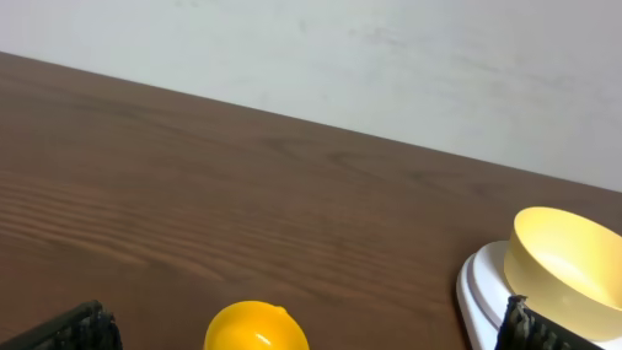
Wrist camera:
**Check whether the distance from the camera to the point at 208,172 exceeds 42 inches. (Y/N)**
N.

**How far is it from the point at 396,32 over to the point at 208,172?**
Roughly 12.5 inches.

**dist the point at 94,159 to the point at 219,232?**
Estimated: 6.6 inches.

